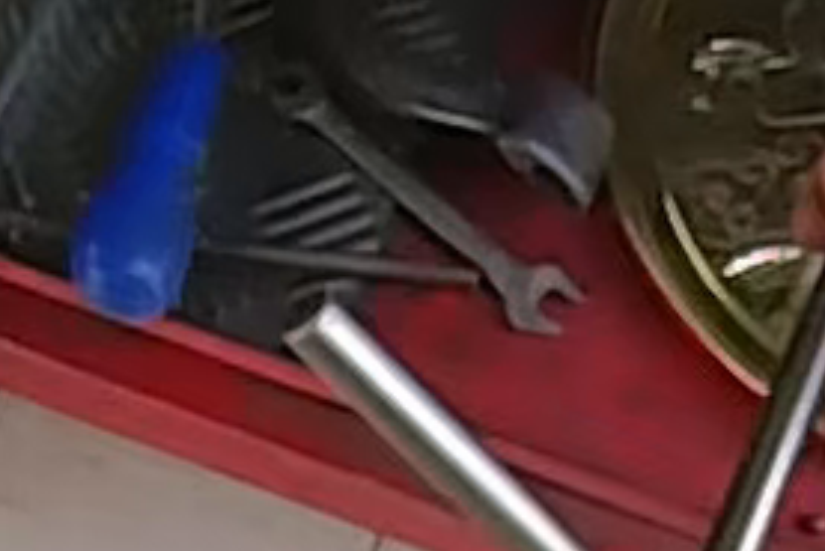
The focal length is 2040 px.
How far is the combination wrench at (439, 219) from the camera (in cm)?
63.4
